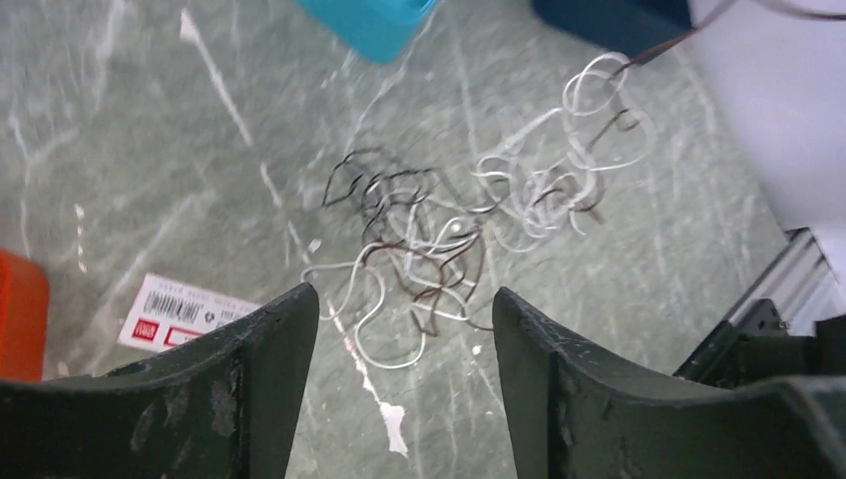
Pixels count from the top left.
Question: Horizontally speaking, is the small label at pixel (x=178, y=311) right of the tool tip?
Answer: No.

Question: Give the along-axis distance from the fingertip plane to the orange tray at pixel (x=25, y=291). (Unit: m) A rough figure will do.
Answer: 0.02 m more.

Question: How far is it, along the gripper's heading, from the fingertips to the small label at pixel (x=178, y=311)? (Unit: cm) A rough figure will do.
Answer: Roughly 3 cm.

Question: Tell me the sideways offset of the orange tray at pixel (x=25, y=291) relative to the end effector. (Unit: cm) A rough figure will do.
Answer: Should be 17 cm left.

